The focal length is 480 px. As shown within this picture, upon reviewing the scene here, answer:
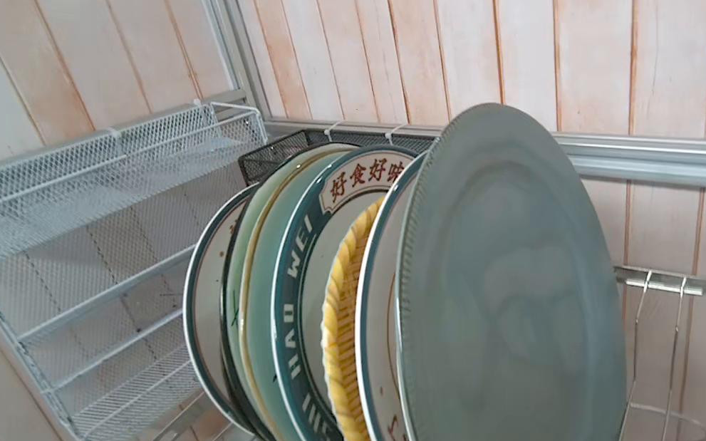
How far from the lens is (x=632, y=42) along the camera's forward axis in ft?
1.30

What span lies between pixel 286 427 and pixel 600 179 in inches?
15.22

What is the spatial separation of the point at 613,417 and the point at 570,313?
71 millimetres

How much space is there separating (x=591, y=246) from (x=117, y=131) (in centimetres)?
58.8

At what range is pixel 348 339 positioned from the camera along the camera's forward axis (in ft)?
0.81

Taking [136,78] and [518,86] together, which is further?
[136,78]

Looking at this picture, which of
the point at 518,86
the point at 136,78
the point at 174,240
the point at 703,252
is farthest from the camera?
the point at 174,240

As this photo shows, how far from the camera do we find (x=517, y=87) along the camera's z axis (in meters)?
0.49

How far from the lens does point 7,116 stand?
63.5 centimetres

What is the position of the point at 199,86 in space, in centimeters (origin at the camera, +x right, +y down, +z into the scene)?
(-21.3, -18.0, 76.4)

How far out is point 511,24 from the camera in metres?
0.47

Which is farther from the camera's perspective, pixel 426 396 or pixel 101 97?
pixel 101 97

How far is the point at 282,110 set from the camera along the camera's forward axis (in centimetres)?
79.1

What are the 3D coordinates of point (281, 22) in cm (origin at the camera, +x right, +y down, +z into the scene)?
(-9.1, -25.7, 71.3)

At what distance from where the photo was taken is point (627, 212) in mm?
453

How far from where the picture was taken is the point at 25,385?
0.68 metres

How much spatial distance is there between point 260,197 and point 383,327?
10.9 cm

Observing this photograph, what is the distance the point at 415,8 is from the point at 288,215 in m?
0.38

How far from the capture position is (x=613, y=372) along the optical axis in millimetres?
285

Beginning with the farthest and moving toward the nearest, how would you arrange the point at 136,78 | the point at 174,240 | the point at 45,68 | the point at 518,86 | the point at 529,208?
1. the point at 174,240
2. the point at 136,78
3. the point at 45,68
4. the point at 518,86
5. the point at 529,208

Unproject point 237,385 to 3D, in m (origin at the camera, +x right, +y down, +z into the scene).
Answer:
(-0.059, 0.084, 0.274)

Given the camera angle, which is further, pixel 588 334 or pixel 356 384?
pixel 588 334

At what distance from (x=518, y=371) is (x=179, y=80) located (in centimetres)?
65.4
